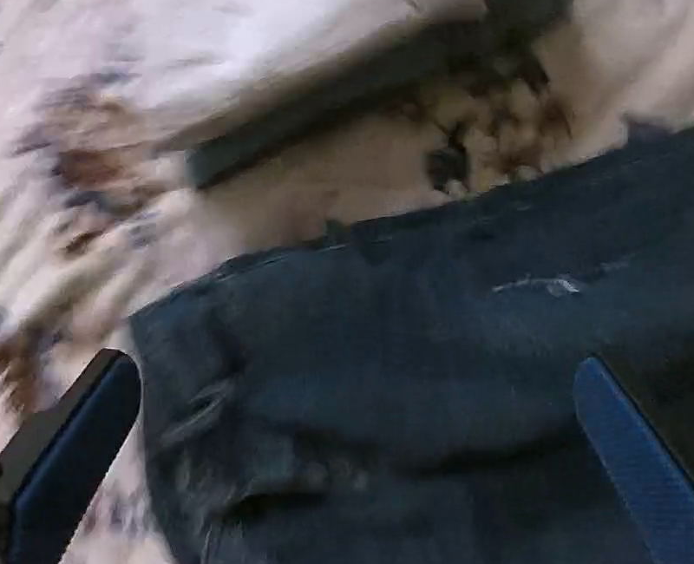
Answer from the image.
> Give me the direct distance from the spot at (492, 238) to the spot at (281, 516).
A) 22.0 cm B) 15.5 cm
A) 22.0 cm
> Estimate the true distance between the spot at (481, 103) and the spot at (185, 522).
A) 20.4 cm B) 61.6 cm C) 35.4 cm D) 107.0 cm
C) 35.4 cm
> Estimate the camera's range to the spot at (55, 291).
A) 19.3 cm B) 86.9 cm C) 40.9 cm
C) 40.9 cm
